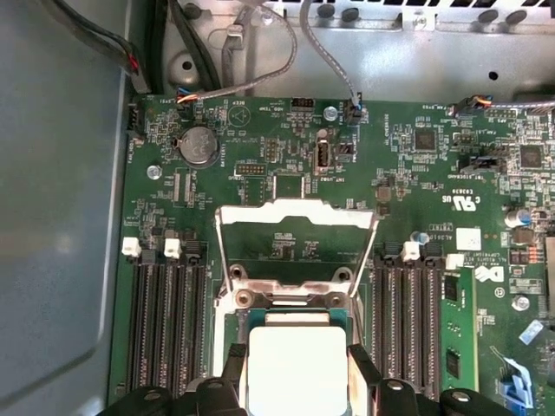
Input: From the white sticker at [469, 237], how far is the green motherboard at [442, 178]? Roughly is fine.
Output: 35 millimeters
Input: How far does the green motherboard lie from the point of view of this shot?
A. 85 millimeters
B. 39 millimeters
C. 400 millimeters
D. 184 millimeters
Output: D
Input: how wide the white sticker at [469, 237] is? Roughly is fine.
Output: 13 millimeters
